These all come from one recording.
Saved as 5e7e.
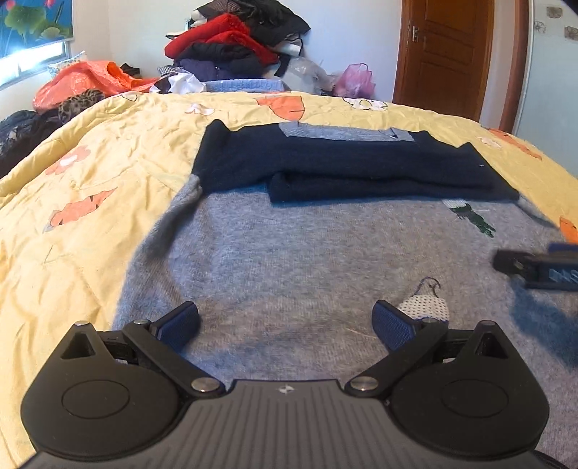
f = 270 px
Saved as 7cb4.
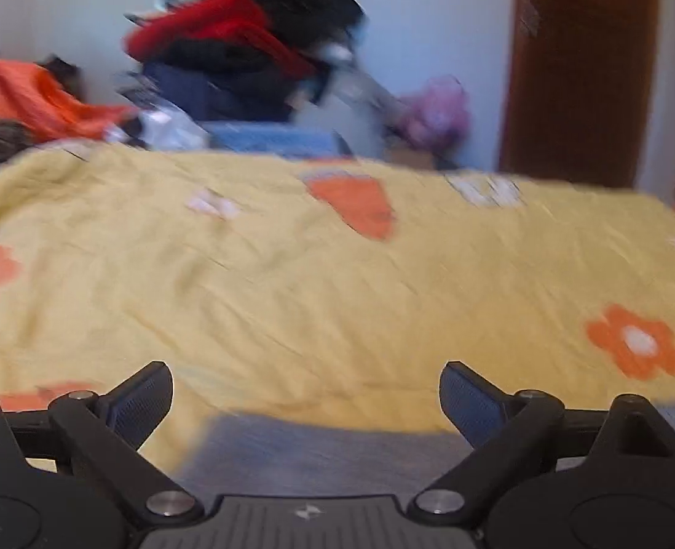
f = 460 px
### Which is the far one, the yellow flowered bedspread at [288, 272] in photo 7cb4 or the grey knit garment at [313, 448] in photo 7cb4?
yellow flowered bedspread

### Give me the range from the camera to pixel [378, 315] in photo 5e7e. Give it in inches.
5.0

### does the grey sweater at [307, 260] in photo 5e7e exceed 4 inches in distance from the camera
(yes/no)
Yes.

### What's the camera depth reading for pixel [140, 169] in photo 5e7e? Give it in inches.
10.8

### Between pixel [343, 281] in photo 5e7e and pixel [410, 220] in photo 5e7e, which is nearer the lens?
pixel [343, 281] in photo 5e7e

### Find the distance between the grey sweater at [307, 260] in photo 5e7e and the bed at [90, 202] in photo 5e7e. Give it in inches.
8.9

